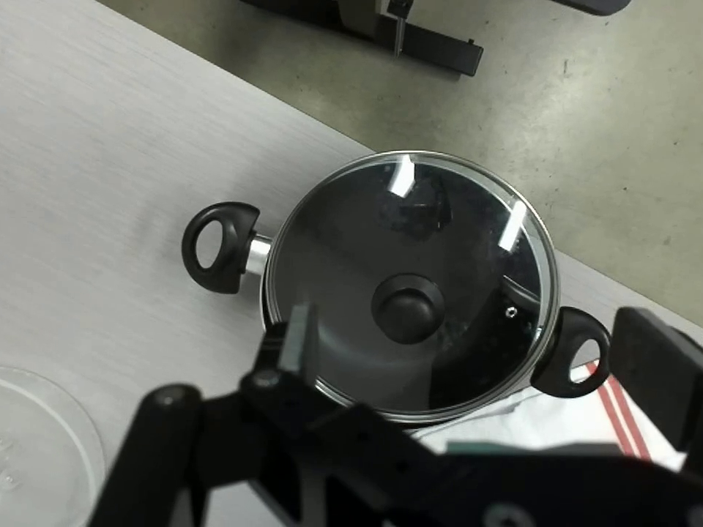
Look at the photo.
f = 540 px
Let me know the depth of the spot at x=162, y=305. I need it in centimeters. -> Roughly 57.7 cm from the viewpoint.
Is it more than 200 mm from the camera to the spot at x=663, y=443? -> Yes
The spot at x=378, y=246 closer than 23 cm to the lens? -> No
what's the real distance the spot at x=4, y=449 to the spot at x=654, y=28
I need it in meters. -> ~1.581 m
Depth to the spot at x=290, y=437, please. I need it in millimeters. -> 99 mm or so.
